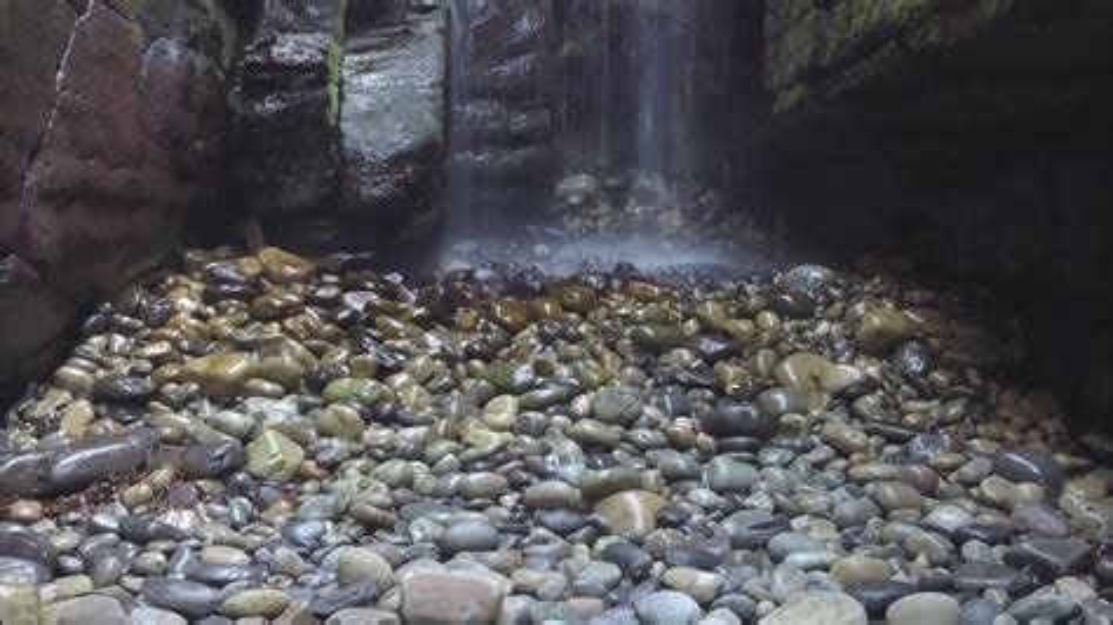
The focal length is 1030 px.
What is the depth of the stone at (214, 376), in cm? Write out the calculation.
Endpoints: (181, 374), (257, 365)
True size: about 33.2 cm
Apparent size = sqrt((257 - 181)^2 + (374 - 365)^2) = 77 px
Depth = focal length * true size / apparent size = 1030 * 33.2 / 77 = 444.1 cm
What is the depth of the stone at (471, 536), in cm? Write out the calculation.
Endpoints: (436, 542), (499, 536)
True size: about 20.5 cm
Apparent size = sqrt((499 - 436)^2 + (542 - 536)^2) = 63 px
Depth = focal length * true size / apparent size = 1030 * 20.5 / 63 = 335.2 cm
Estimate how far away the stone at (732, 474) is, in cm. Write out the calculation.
Endpoints: (705, 475), (759, 475)
True size: about 20.4 cm
Apparent size = 759 - 705 = 54 px
Depth = focal length * true size / apparent size = 1030 * 20.4 / 54 = 389.1 cm
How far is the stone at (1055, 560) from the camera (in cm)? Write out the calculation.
Endpoints: (1004, 557), (1093, 558)
True size: about 28.3 cm
Apparent size = sqrt((1093 - 1004)^2 + (558 - 557)^2) = 89 px
Depth = focal length * true size / apparent size = 1030 * 28.3 / 89 = 327.5 cm
